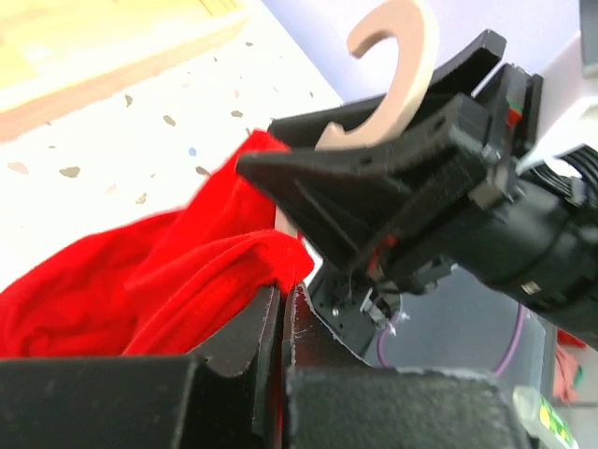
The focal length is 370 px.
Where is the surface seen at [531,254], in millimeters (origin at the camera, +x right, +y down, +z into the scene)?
(92, 11, 147)

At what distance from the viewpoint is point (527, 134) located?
0.119 metres

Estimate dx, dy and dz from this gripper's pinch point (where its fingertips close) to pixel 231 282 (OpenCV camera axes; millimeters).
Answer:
(-22, -2, 0)

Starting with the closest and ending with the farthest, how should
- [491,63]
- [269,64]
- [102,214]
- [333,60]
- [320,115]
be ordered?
[491,63]
[320,115]
[102,214]
[269,64]
[333,60]

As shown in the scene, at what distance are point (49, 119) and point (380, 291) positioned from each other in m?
0.440

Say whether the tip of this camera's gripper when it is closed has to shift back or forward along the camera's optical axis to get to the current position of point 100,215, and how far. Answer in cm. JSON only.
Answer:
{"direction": "forward", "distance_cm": 21.0}

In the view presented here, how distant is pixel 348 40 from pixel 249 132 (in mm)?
335

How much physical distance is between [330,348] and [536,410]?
736 millimetres

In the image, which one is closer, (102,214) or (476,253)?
(476,253)

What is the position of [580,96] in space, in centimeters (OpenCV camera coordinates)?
(8.0, -3.8, 10.5)

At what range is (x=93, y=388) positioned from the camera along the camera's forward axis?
0.031 metres

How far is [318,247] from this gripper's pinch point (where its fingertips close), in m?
0.045

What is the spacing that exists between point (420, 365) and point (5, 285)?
0.516 metres

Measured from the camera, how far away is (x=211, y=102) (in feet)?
1.570

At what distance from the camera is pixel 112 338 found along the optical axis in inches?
10.02

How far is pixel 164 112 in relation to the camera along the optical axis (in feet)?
1.425

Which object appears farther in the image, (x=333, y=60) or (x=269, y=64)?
(x=333, y=60)

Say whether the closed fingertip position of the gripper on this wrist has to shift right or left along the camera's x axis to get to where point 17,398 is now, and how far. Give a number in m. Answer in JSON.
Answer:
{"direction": "left", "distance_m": 0.016}

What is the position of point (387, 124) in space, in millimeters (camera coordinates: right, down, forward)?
(33, -42, 148)

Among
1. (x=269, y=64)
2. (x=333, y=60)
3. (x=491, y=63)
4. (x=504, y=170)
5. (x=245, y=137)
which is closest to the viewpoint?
(x=504, y=170)

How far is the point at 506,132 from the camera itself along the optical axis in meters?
0.123

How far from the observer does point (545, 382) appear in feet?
2.463

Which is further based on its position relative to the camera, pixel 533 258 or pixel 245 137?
pixel 245 137

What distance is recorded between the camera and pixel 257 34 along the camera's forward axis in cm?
57.1

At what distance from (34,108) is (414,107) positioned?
1.118 ft

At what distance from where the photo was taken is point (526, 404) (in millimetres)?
635

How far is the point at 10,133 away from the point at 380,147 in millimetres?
351
